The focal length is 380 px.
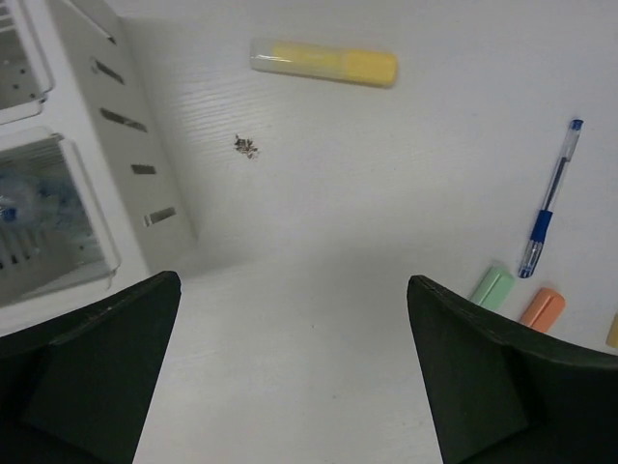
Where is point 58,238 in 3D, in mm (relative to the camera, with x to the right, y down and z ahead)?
(-197, 0, 298)

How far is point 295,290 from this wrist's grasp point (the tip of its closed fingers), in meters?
0.199

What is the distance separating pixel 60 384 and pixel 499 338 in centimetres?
9.5

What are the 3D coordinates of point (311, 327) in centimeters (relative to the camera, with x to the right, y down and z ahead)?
(0.6, 8.3, 35.3)

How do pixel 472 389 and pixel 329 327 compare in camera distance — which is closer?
pixel 472 389

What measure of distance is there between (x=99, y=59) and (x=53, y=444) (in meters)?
0.218

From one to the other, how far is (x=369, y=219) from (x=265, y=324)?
13.5 cm

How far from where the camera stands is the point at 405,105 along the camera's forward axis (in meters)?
0.327

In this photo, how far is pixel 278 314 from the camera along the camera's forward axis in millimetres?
348

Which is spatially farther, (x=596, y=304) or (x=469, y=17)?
(x=596, y=304)

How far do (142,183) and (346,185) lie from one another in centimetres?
16.8

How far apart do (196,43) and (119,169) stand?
0.152 metres

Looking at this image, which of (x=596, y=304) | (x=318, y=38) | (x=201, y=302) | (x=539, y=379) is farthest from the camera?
(x=596, y=304)

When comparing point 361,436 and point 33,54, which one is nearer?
point 33,54

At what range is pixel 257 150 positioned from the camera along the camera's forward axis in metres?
0.323

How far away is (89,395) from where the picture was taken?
3.51 inches

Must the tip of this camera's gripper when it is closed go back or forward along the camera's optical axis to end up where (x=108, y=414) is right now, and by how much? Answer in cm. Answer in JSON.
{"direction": "back", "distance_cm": 5.1}

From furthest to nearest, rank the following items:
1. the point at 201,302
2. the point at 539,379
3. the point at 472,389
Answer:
the point at 201,302 → the point at 472,389 → the point at 539,379

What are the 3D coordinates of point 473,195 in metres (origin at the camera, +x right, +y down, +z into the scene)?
(0.155, -0.039, 0.346)

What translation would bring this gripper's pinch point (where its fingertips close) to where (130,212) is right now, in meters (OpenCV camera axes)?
(-0.092, -0.031, 0.062)

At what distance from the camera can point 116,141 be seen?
219 millimetres

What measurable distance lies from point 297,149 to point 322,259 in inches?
3.93

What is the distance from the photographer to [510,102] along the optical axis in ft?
1.099

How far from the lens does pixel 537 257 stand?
1.163ft

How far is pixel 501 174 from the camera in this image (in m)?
0.345

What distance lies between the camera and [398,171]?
33.6cm

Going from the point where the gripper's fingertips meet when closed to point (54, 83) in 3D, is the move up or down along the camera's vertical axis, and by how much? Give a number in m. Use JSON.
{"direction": "up", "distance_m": 0.093}
